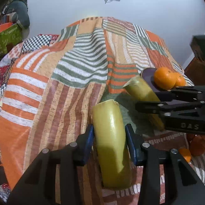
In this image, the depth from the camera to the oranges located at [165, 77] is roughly 203 millimetres.
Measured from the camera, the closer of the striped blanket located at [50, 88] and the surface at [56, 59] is the striped blanket located at [50, 88].
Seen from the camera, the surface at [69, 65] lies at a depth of 191 millimetres.
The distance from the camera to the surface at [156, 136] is 151 millimetres.
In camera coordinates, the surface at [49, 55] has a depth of 175 millimetres.
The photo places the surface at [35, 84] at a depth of 140 millimetres.
